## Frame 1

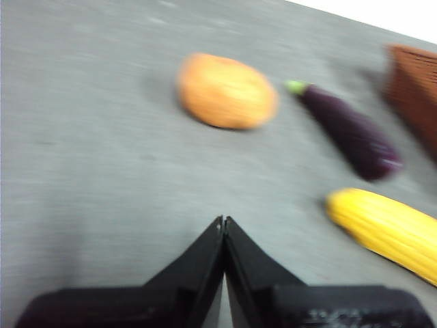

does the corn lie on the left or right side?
Right.
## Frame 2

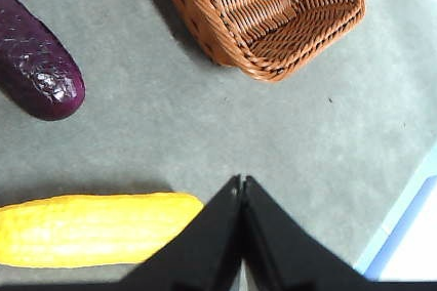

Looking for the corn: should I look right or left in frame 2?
Left.
